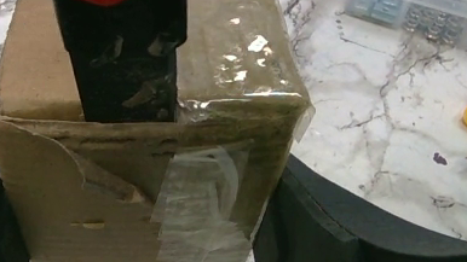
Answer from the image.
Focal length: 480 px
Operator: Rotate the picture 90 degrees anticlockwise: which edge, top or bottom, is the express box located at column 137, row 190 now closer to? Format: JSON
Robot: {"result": "bottom"}
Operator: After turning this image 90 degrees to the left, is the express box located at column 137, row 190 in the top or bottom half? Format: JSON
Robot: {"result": "bottom"}
